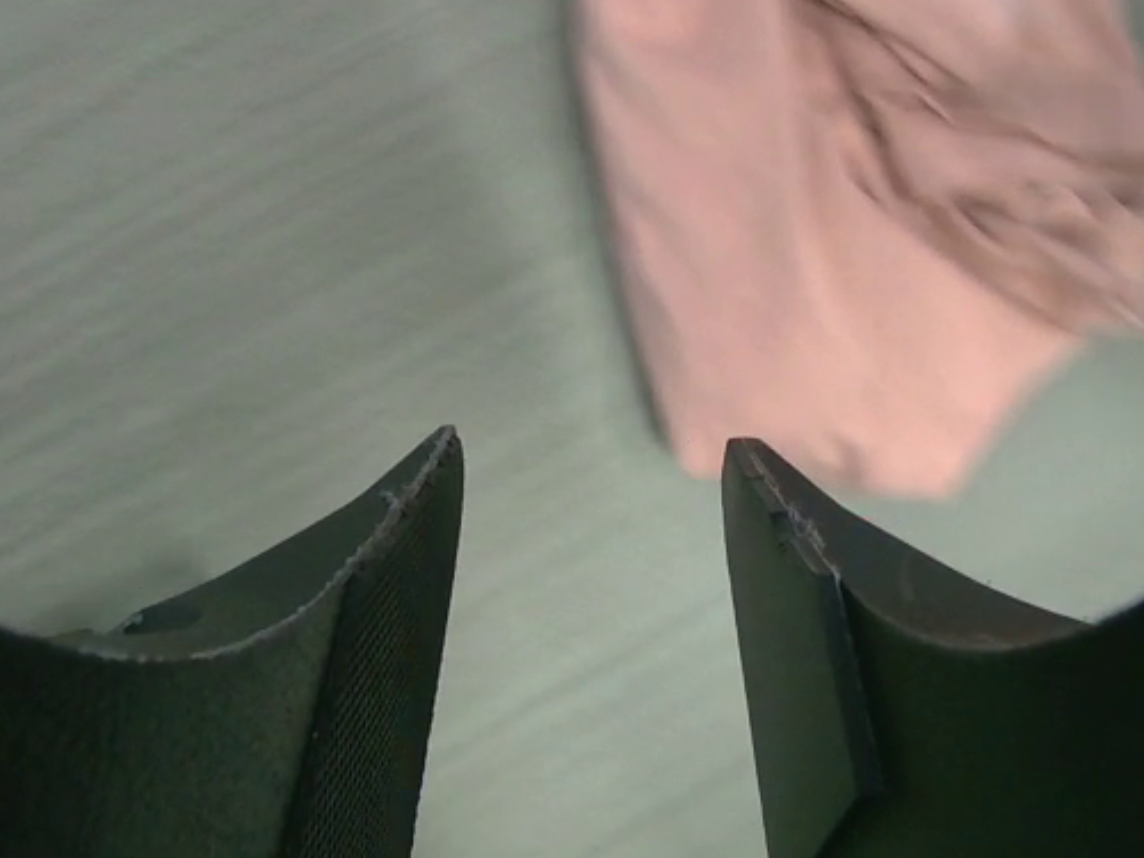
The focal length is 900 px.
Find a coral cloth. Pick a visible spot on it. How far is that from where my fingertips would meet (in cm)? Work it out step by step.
Where the fingertips would meet: at (598, 448), depth ≈ 14.9 cm
Coral cloth: at (877, 126), depth ≈ 31.7 cm
Ahead = object depth − fingertip depth = 31.7 − 14.9 = 16.8 cm
Right of the fingertips ≈ 9.5 cm
Down from the fingertips ≈ -9.3 cm
Distance = √(ahead² + right² + down²) = √(16.8² + 9.5² + (-9.3)²) = 21.4 cm
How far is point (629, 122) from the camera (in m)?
0.318
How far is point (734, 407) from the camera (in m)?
0.315
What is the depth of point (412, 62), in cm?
34.2
